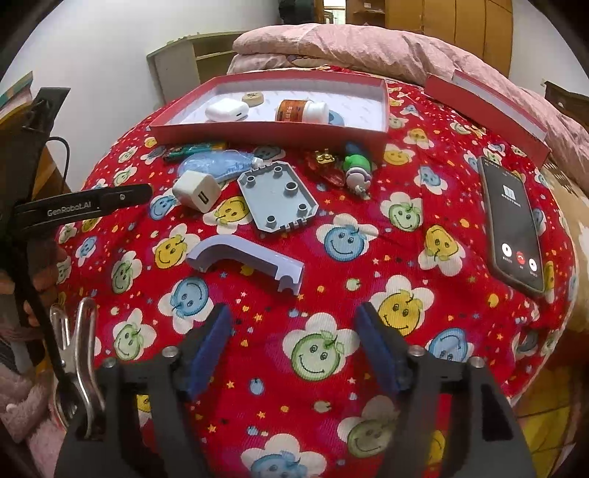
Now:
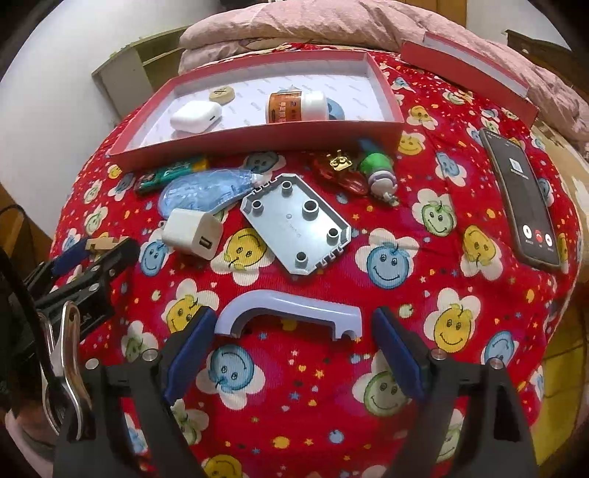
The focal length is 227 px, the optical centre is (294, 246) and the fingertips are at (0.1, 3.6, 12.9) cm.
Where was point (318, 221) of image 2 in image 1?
[295, 199]
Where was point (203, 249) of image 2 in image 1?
[200, 202]
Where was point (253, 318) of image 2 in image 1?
[221, 260]
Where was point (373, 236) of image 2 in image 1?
[337, 218]
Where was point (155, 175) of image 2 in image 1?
[182, 149]
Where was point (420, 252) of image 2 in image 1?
[379, 239]
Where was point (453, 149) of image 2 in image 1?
[440, 166]
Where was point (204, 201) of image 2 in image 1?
[213, 171]
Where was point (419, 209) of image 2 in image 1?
[388, 206]
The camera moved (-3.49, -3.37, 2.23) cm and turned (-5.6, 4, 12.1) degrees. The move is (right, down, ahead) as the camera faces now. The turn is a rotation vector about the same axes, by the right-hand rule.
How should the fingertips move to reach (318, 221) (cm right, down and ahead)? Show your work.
In image 1: (295, 199)
Lens distortion: small
Without the rotation = (295, 199) rotated by (5.6, -4, -12.1) degrees = (267, 178)
Parallax in x = 267 - 318 = -51 px
Pixels from centre = 267 - 294 = -27 px
Depth = (focal length · move right - pixels from centre · move ahead) / parallax = (227 · (-3.49) - (-27) · 2.23) / (-51) = (-792.23 - (-60.21)) / (-51) = -732.02 / (-51) = 14.4 cm
Right of the camera = (x - centre x) · depth / focal length = (318 - 294) · 14.4 / 227 = 1.5 cm
Down from the camera = (y - centre y) · depth / focal length = (221 - 246) · 14.4 / 227 = -1.6 cm
Offset = (right, down, depth) - fingertips = (1.5, -1.6, 14.4) - (0.1, 3.6, 12.9) = (1.4, -5.2, 1.5) cm
Between the fingers? no
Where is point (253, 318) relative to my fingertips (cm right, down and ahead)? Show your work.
In image 1: (221, 260)
Lens distortion: small
Without the rotation = (221, 260) rotated by (5.6, -4, -12.1) degrees = (206, 255)
Parallax in y = 255 - 318 = -63 px
Pixels from centre = 255 - 246 = 9 px
Depth = (focal length · move down - pixels from centre · move ahead) / parallax = (227 · (-3.37) - 9 · 2.23) / (-63) = (-764.99 - 20.07) / (-63) = -785.06 / (-63) = 12.5 cm
Right of the camera = (x - centre x) · depth / focal length = (253 - 294) · 12.5 / 227 = -2.3 cm
Down from the camera = (y - centre y) · depth / focal length = (318 - 246) · 12.5 / 227 = 4.0 cm
Offset = (right, down, depth) - fingertips = (-2.3, 4.0, 12.5) - (0.1, 3.6, 12.9) = (-2.4, 0.4, -0.4) cm
Between the fingers? maybe
